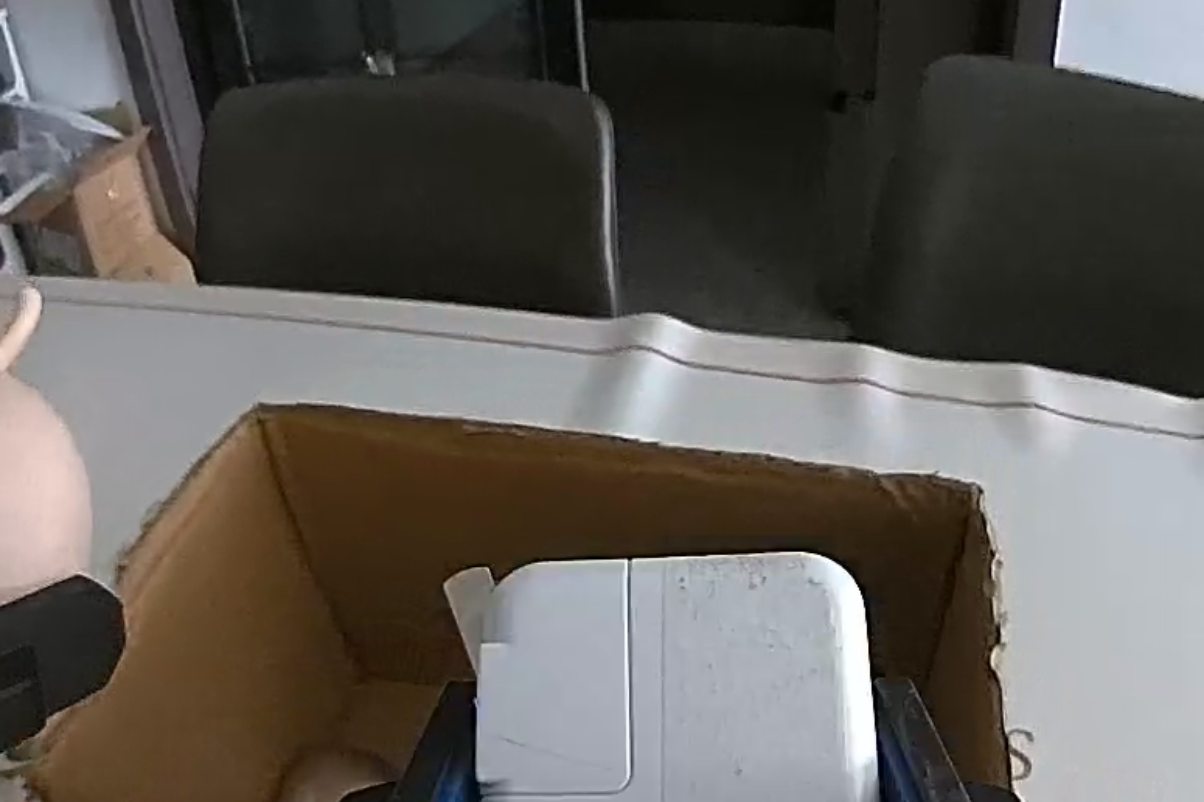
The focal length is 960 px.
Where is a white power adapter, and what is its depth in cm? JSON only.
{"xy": [675, 718], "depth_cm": 10.0}
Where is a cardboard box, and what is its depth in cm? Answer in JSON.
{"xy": [286, 585], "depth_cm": 32.7}
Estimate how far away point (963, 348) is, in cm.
71.4
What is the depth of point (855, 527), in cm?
27.3
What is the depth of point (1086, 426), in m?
0.508
